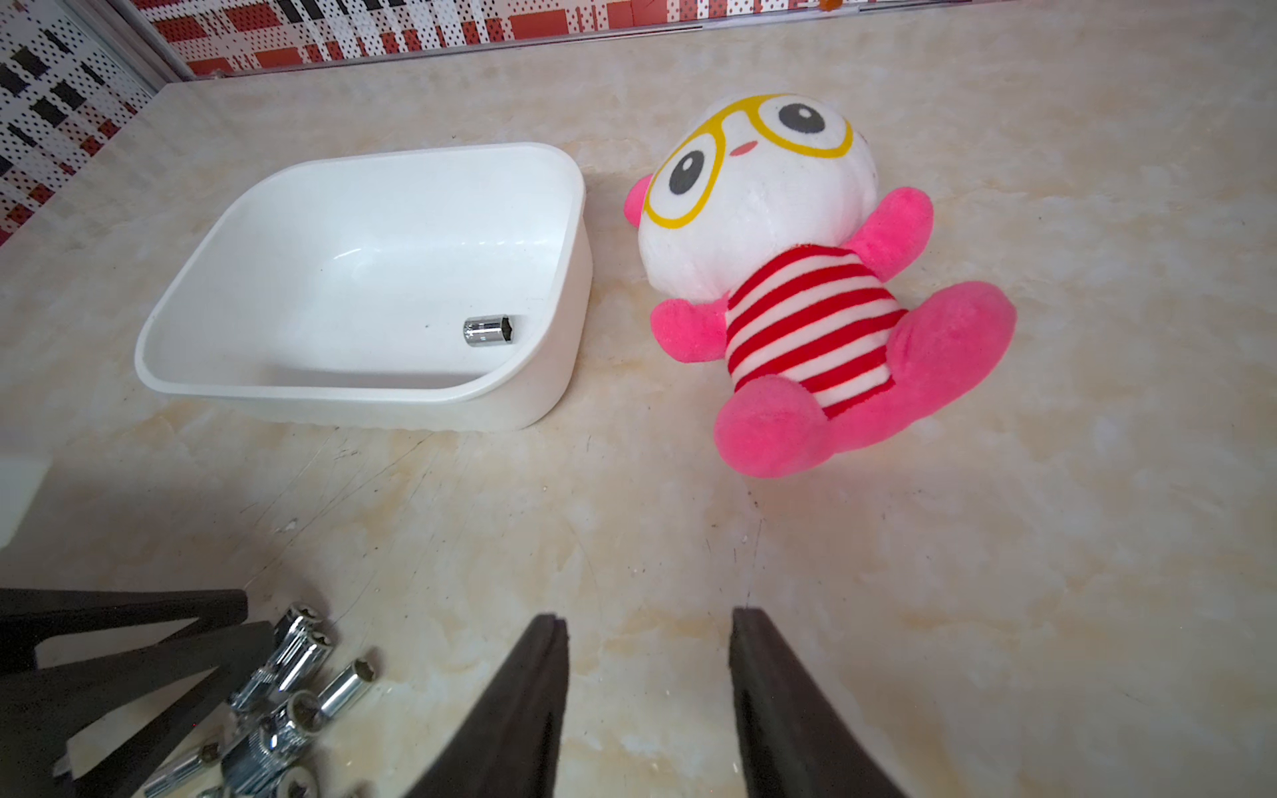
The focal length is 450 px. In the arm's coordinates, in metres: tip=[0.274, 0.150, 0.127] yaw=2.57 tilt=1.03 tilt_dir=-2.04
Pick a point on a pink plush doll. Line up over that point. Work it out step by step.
Pink plush doll: pixel (765, 242)
Where the gripper would land: (687, 672)
Error right in the image: about 0.047 m
Error up in the image: about 0.148 m
Image right, in the arm's axes = (cos(yaw), sin(yaw)) = (cos(2.57), sin(2.57)) = (-0.841, 0.541)
Image up, in the arm's axes = (-sin(yaw), cos(yaw)) = (-0.541, -0.841)
Move = error right * image right + error up * image up = 0.047 * (-0.841, 0.541) + 0.148 * (-0.541, -0.841) = (-0.120, -0.099) m
Target = tip + move = (0.274, 0.150) + (-0.120, -0.099) = (0.154, 0.051) m
Length of the move = sqrt((-0.120)^2 + (-0.099)^2) = 0.156 m
Lined up to begin with (within 0.02 m)? 0.156 >= 0.02, so no
